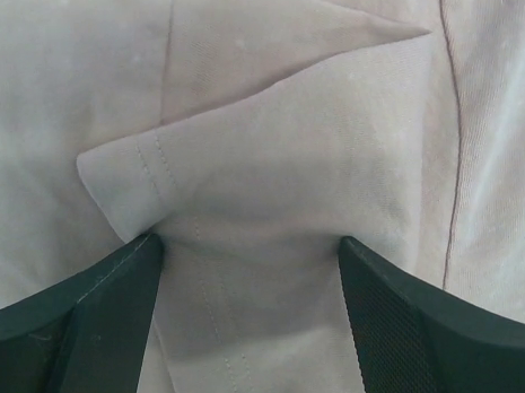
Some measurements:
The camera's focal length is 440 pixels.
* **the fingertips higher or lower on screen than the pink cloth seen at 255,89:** lower
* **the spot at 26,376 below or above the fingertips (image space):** below
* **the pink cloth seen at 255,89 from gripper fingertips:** 5cm
